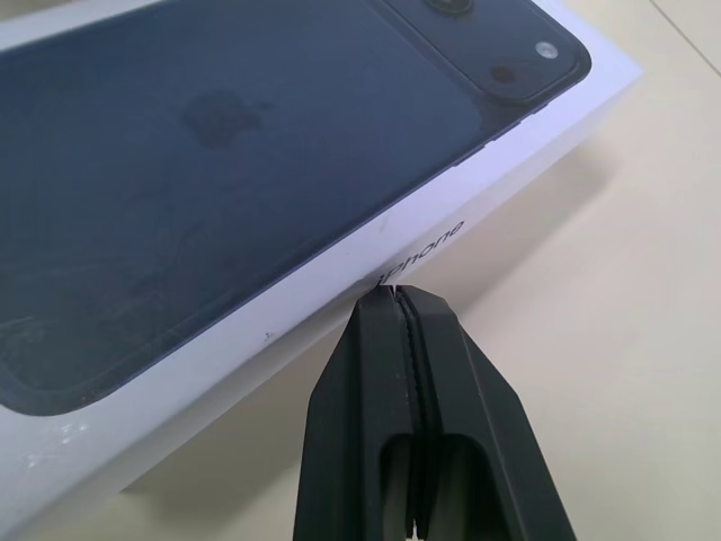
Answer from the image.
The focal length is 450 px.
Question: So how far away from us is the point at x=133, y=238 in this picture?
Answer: 8.2cm

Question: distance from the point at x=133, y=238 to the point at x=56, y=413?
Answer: 3.2cm

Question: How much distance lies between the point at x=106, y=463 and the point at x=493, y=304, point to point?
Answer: 11.0cm

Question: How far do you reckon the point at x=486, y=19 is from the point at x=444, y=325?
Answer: 9.4cm

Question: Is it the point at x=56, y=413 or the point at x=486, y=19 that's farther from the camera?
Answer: the point at x=486, y=19

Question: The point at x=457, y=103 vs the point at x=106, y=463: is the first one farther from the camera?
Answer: yep

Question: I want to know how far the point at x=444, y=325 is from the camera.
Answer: 7.5cm

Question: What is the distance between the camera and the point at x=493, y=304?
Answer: 13.9cm

